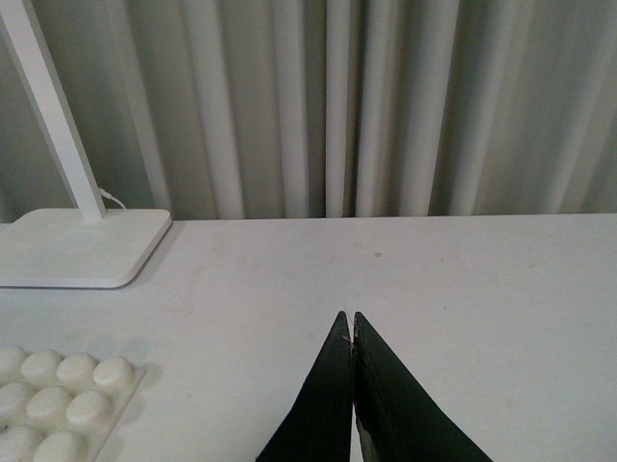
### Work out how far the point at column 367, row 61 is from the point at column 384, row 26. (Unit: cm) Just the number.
4.2

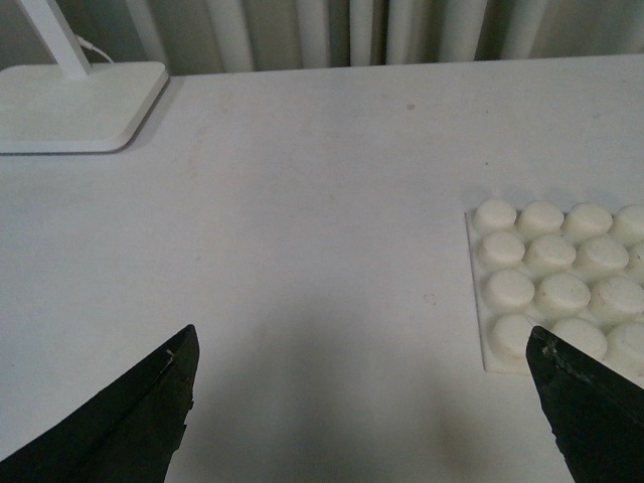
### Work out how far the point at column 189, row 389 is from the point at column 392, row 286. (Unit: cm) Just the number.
20.2

